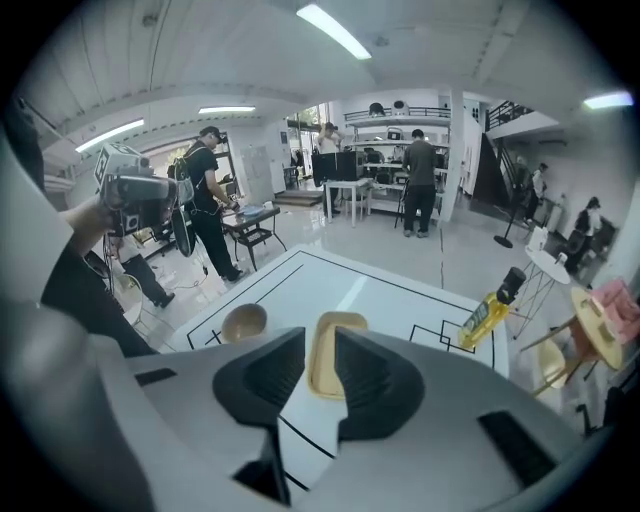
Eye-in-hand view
Which of the tan tray located at (325, 352) and the surface at (253, 186) is at the front, depth-wise?
[1] the tan tray located at (325, 352)
[2] the surface at (253, 186)
=> [1]
How much further away from here is the surface at (194, 261) than the surface at (200, 173)?
[1] 2.04 metres
[2] 1.17 metres
=> [2]
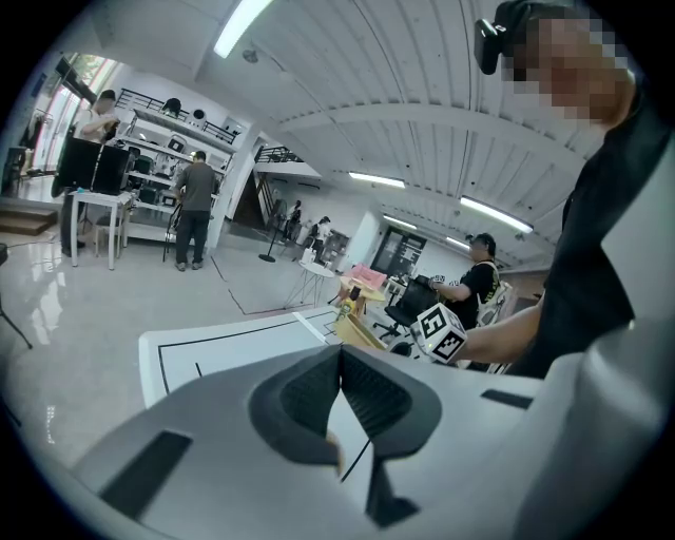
Which of the surface at (443, 267) and the table located at (232, 343) is at the front, depth-wise?
[1] the surface at (443, 267)
[2] the table located at (232, 343)
=> [2]
How much further away from here is the surface at (455, 233) than the surface at (238, 168)?
[1] 0.98 metres
[2] 1.68 metres
[3] 0.33 metres
[4] 0.57 metres
=> [2]
